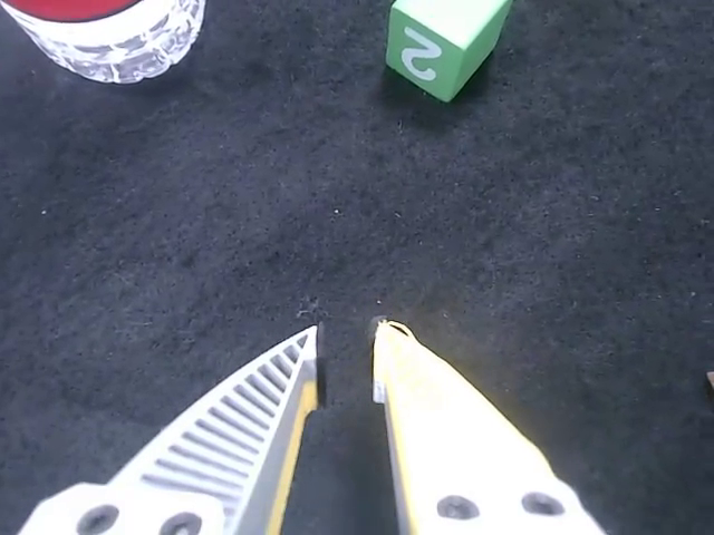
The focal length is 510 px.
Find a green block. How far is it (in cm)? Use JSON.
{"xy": [442, 39], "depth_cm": 15.0}
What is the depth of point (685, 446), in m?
0.15
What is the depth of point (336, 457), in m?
0.15
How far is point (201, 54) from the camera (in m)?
0.18
